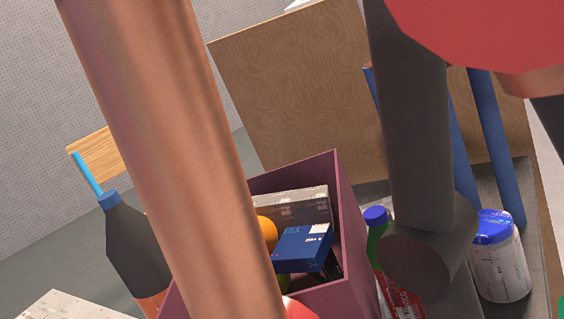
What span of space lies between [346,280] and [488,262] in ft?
0.674

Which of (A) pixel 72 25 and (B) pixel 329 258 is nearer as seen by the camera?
(A) pixel 72 25

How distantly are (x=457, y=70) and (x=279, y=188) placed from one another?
41.4cm

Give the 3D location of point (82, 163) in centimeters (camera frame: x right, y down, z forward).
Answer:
(-76.8, 1.4, 190.0)

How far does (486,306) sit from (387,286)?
14.2cm

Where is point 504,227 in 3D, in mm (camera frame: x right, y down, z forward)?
(278, 85, 618)

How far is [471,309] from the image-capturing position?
52.1cm

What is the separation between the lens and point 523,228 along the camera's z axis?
0.775 meters

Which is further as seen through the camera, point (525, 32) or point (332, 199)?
point (332, 199)

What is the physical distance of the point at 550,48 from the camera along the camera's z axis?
179 mm

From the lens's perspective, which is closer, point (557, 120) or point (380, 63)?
point (557, 120)

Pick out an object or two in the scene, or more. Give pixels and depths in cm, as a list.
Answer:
- jar (499, 258): 62.4 cm
- box (302, 249): 73.2 cm
- bottle (135, 253): 69.6 cm

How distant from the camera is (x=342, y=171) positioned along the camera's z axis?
877 millimetres

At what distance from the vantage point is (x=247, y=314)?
396mm

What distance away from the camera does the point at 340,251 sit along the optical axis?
0.907 m

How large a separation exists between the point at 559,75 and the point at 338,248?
0.744 metres

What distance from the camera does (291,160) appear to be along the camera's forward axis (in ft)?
3.922

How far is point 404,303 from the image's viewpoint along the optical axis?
65.6cm
